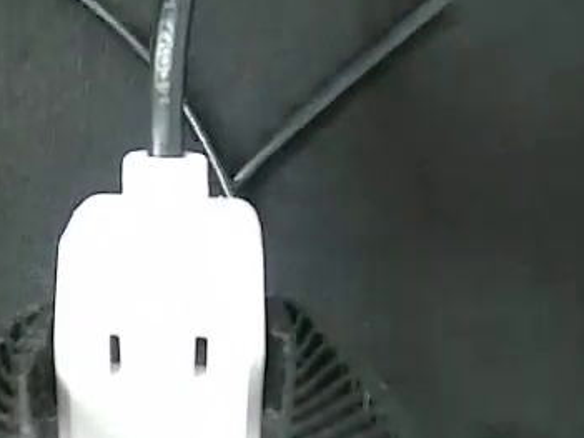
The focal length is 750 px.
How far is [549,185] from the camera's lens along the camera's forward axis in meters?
0.185

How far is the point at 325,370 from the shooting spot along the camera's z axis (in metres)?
0.113

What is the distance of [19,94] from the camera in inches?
7.06

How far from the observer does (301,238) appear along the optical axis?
18.3cm

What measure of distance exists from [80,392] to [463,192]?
106 mm

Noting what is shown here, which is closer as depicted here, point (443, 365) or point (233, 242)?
point (233, 242)

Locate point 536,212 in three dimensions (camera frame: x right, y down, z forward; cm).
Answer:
(5.6, -0.2, 18.5)

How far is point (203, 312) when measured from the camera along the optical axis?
11.6 cm

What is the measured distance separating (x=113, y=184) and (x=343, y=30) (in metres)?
0.066

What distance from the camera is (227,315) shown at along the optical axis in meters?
0.116

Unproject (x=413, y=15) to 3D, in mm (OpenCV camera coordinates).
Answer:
(28, -47, 180)

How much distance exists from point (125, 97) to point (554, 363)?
0.119 m

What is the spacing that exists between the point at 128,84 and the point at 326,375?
0.323 feet

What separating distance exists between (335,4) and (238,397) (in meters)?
0.102

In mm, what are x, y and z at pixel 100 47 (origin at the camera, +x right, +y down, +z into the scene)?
(-46, -42, 180)

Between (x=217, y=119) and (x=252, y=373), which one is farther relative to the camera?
(x=217, y=119)

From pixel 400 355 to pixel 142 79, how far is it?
0.298 feet

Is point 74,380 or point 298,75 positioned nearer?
point 74,380

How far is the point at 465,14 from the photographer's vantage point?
0.597 feet

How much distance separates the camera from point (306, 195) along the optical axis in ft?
0.600

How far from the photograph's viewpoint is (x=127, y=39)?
0.177 m
